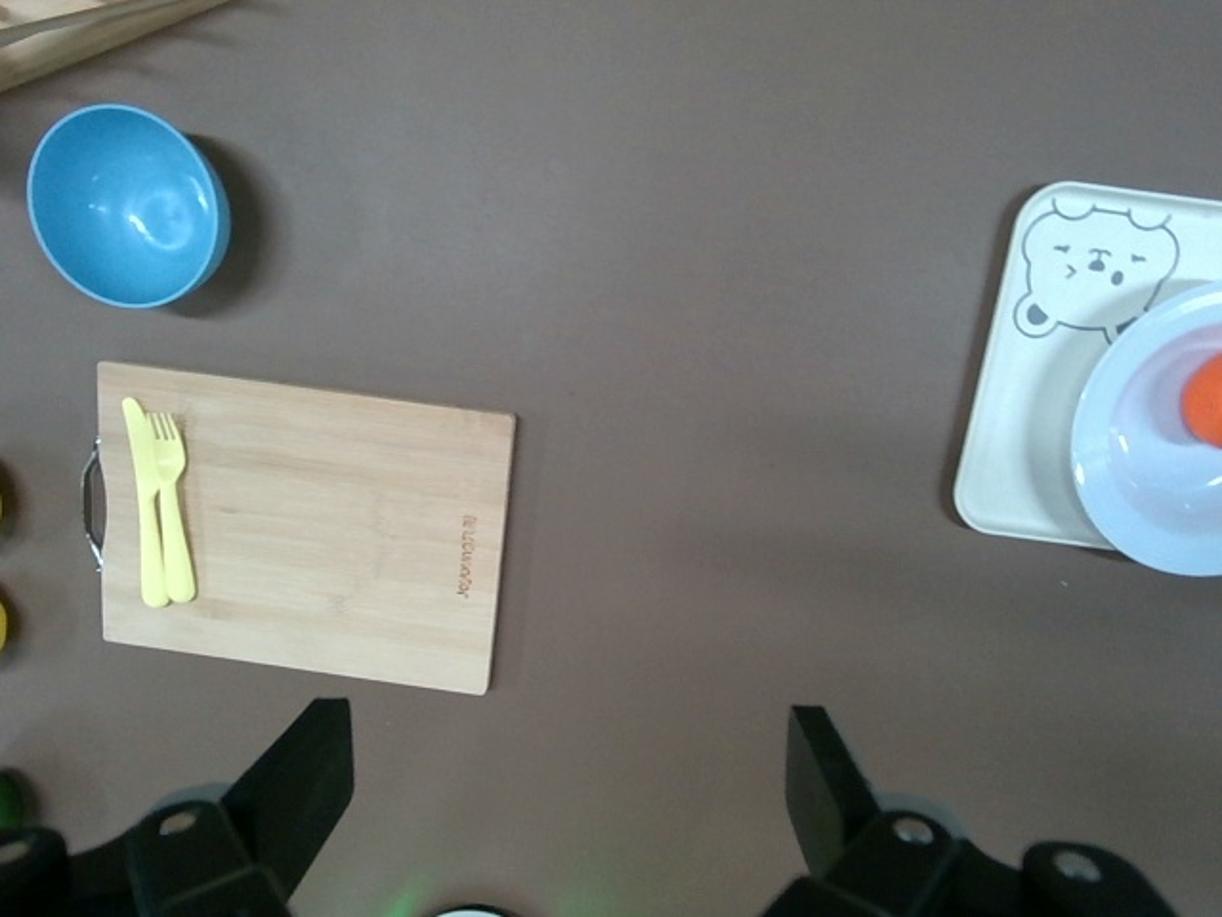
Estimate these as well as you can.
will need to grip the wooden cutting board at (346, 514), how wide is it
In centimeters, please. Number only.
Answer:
32.7
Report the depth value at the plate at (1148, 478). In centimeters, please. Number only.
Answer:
57.8
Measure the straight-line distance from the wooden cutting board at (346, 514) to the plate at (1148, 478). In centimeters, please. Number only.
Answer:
63.6
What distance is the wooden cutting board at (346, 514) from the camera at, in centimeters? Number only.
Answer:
59.1
